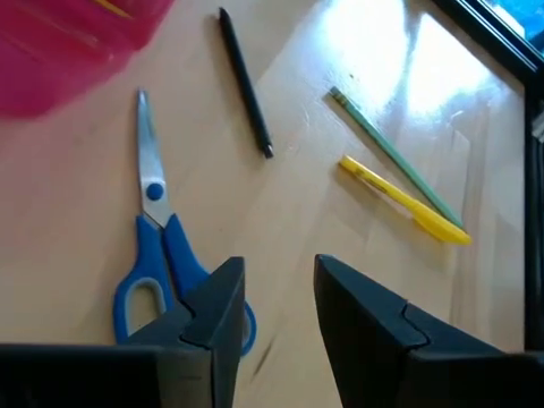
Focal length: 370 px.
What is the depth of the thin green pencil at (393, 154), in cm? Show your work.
True size ≈ 18.1 cm
Opposite edges: (331, 88), (461, 227)
Size in pixels = √((461 − 331)² + (227 − 88)²) = 190 px
Depth = focal length × true size ÷ size in pixels = 370 × 18.1 ÷ 190 = 35.2 cm
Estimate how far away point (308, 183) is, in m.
0.289
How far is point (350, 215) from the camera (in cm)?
29.5
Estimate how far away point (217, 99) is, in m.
0.280
